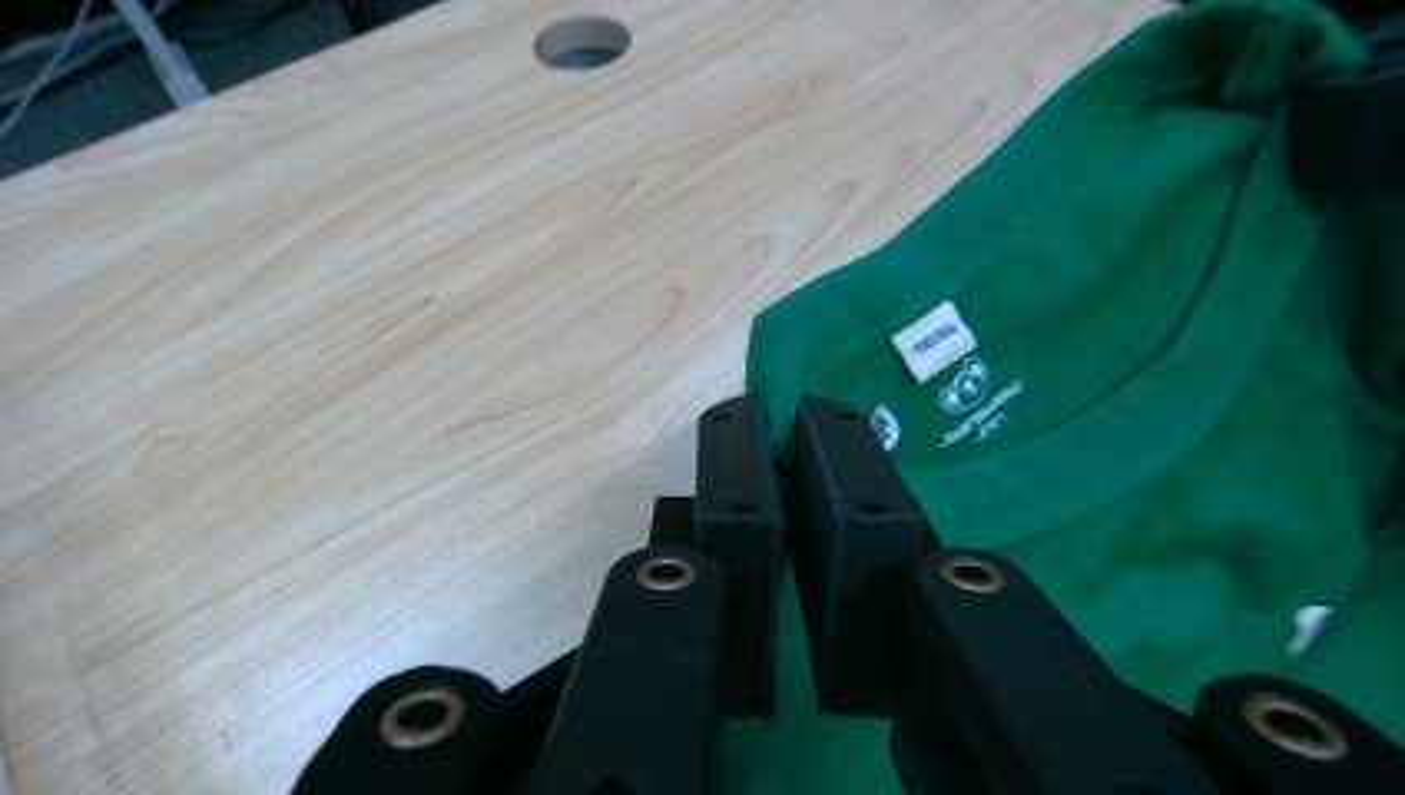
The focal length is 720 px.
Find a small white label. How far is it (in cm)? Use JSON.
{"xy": [936, 339], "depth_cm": 14.7}
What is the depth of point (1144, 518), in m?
0.161
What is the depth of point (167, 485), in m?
0.233
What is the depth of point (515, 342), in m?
0.261
